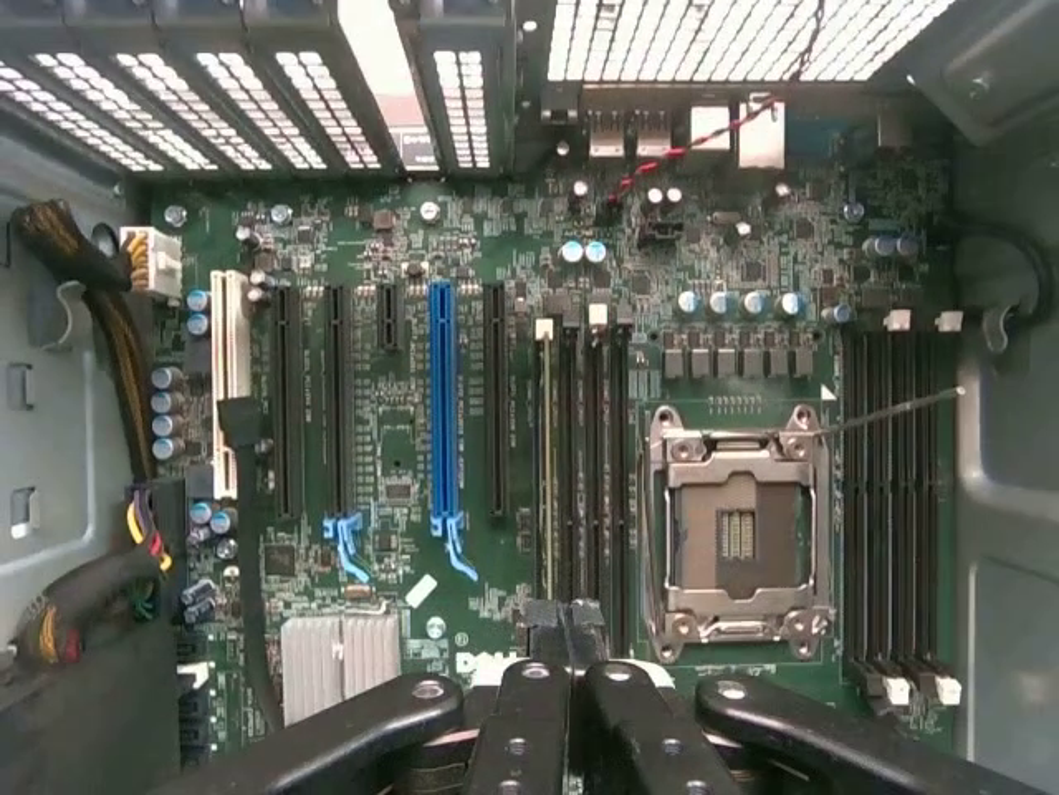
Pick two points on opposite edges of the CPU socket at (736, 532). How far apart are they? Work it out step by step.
Real span ~ 8.4 cm
Edge pixels: (734, 431), (739, 641)
Span in the image = sqrt((739 - 734)**2 + (641 - 431)**2) = 210 px
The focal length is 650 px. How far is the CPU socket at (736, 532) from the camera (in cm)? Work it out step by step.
Distance from the camera = focal length * real span / span in the image = 650 * 8.4 / 210 = 26.0 cm
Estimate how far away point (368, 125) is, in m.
0.206
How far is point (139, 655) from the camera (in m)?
0.214
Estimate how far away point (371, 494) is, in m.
0.258
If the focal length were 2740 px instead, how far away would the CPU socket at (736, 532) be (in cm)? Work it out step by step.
Distance from the camera = focal length * real span / span in the image = 2740 * 8.4 / 210 = 109.6 cm
